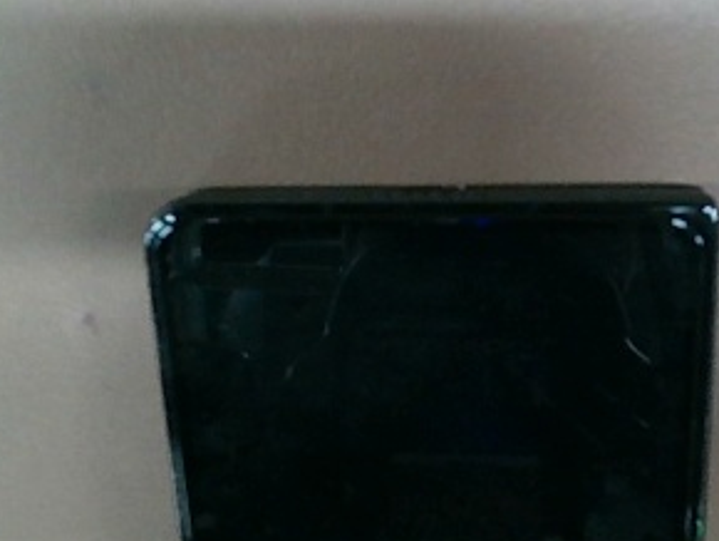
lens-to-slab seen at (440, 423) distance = 12 cm.
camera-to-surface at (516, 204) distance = 11 cm.
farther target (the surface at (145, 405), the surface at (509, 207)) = The surface at (145, 405).
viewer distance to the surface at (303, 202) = 12 cm.
